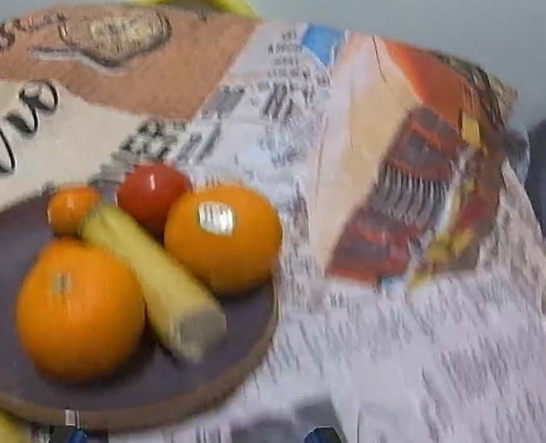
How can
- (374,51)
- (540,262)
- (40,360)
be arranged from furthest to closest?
(374,51) > (540,262) > (40,360)

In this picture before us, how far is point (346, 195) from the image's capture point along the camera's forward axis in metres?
0.372

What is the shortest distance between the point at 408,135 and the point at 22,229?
0.319 meters

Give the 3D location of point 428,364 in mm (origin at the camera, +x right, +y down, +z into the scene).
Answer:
(88, 75, 263)

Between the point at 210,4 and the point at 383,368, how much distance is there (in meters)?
1.195

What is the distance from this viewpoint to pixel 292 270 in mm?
314

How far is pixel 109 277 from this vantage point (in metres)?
0.216

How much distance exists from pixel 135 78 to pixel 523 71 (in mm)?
1184

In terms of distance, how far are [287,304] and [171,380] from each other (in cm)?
8.7

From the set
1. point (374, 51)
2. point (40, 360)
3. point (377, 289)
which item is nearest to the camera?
point (40, 360)

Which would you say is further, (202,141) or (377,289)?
(202,141)

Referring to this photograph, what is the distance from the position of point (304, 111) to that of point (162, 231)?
0.709 feet

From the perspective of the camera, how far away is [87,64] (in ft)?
1.630

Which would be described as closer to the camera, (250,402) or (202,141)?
(250,402)

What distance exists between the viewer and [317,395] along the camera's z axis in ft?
0.786

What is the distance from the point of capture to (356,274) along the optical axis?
315 mm

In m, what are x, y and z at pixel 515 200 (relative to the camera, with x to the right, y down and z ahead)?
(0.233, -0.029, 0.443)

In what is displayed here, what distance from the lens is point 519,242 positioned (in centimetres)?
38.0

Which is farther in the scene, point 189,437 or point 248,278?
point 248,278

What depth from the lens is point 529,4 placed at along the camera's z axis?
3.743 feet

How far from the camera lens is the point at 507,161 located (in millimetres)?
489

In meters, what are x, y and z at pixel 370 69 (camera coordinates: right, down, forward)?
(0.105, -0.163, 0.509)

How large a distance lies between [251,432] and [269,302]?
7.8 centimetres
